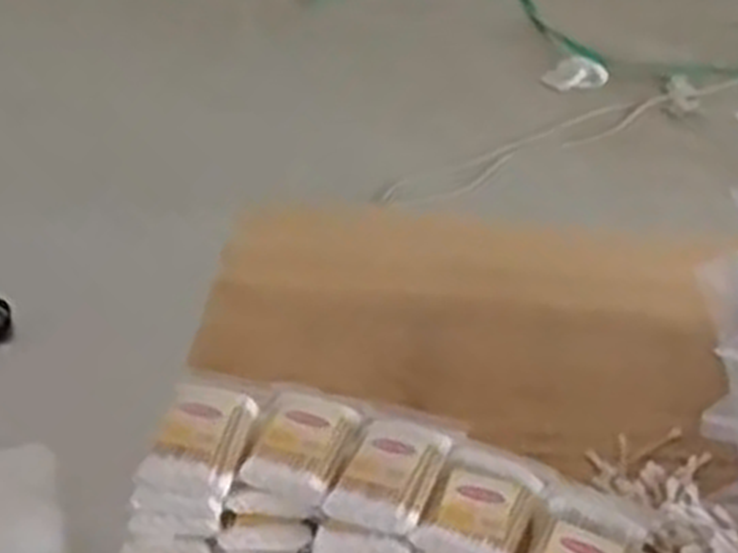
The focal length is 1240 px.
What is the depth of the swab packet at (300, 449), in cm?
77.3
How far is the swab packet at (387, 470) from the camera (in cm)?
74.8
